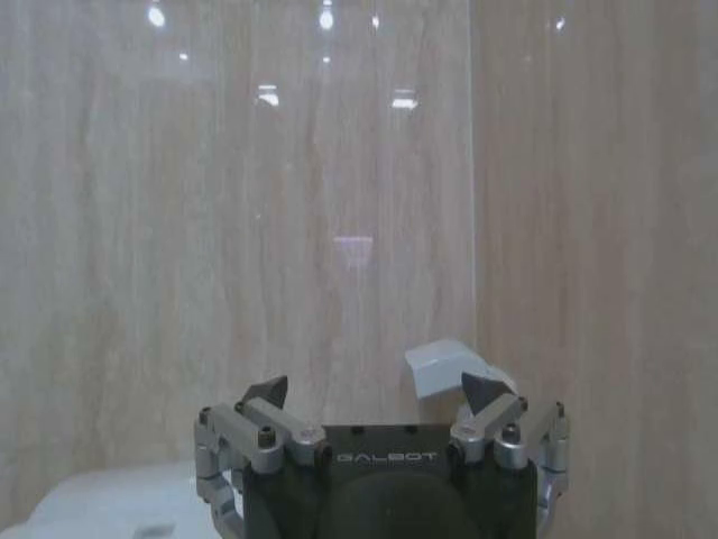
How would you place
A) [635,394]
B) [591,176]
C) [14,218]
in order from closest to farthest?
[635,394]
[591,176]
[14,218]

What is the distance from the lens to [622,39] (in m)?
0.33

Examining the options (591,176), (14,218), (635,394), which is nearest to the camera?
(635,394)

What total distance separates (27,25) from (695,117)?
920mm

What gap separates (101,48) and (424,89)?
567mm

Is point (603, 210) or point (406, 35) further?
point (406, 35)

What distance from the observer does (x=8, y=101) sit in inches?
24.17

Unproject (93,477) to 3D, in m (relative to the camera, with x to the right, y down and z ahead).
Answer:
(-0.388, 0.220, 0.520)

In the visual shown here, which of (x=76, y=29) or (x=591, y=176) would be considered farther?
(x=76, y=29)

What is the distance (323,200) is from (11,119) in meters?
0.54

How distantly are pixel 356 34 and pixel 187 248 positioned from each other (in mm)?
413

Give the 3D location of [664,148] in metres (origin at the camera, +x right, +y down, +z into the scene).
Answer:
(0.242, -0.076, 0.290)

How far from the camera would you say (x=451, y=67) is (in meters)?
0.66

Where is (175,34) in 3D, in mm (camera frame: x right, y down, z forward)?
(-329, -317, 636)

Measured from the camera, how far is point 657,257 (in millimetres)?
299

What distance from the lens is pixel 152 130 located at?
62.9 centimetres

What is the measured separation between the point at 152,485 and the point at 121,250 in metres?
0.31

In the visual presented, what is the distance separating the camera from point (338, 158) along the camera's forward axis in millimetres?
644

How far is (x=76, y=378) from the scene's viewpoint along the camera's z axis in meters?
0.60

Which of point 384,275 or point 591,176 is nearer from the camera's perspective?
point 591,176

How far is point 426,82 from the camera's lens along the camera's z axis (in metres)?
0.66

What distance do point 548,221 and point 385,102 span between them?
330mm

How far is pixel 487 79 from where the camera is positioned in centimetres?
62.2
